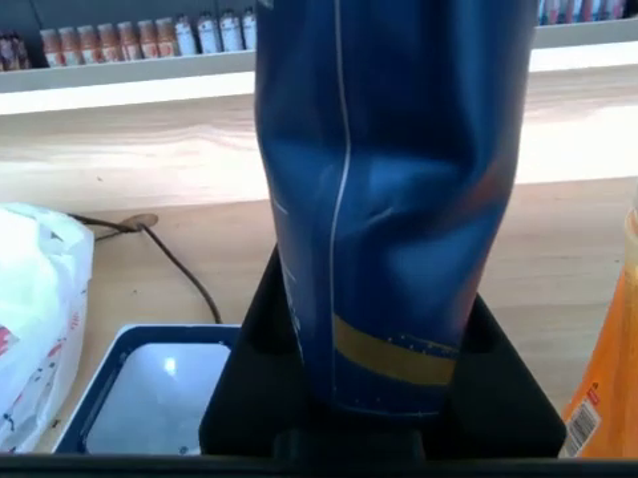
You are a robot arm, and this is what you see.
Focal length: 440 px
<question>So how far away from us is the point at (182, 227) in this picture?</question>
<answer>0.515 m</answer>
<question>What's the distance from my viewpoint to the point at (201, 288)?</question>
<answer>0.408 m</answer>
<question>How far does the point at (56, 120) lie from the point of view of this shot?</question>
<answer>0.507 m</answer>
